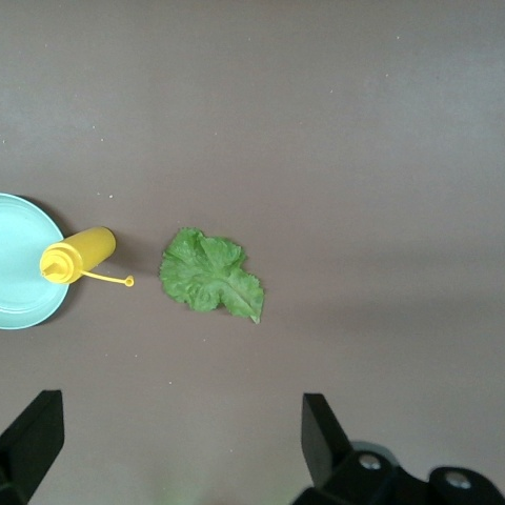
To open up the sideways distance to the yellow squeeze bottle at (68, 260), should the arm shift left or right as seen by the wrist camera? Right
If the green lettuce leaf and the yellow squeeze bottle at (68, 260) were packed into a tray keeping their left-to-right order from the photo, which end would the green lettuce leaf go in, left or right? Right
